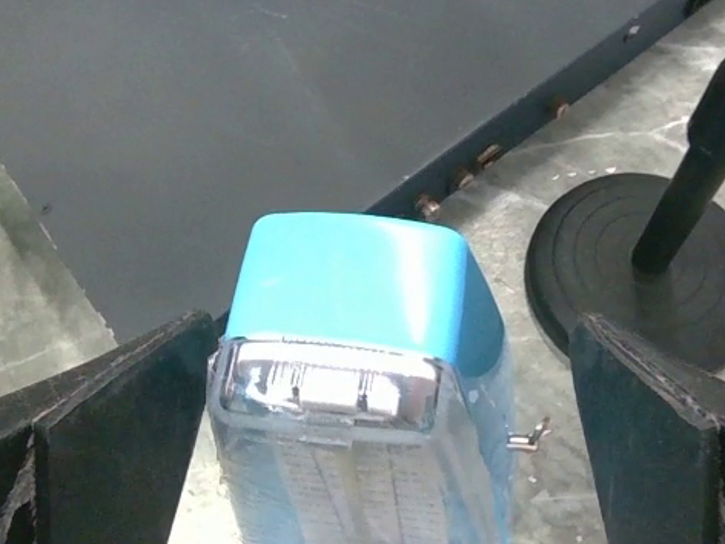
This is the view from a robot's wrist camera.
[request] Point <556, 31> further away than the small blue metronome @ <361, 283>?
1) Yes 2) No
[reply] 1) Yes
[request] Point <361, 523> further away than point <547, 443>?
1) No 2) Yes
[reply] 1) No
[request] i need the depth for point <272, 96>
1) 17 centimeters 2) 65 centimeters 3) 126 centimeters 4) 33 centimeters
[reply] 4) 33 centimeters
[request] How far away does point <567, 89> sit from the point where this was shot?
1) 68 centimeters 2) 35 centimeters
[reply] 2) 35 centimeters
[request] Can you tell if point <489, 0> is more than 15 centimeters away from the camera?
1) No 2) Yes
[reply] 2) Yes
